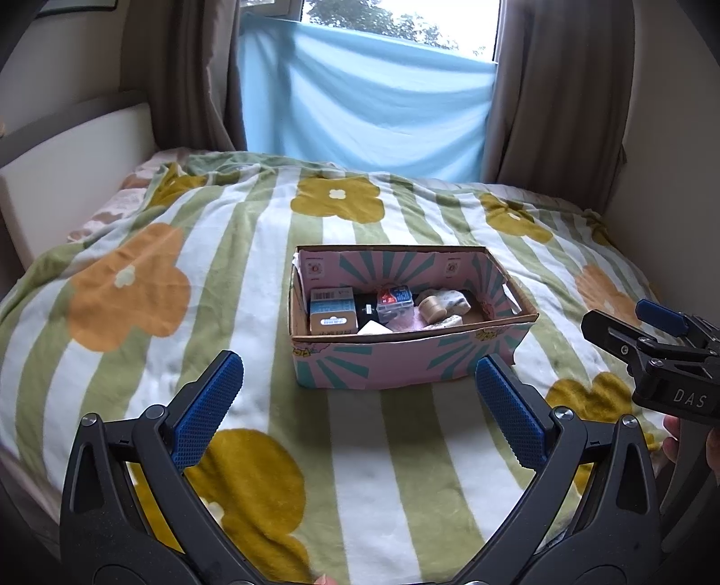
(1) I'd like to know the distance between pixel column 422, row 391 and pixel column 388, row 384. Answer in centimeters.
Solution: About 5.6 cm
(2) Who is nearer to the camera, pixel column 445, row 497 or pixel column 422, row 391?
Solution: Pixel column 445, row 497
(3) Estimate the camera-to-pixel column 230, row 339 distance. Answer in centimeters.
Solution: About 38.2 cm
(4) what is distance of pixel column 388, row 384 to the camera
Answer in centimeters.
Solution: About 36.1 cm
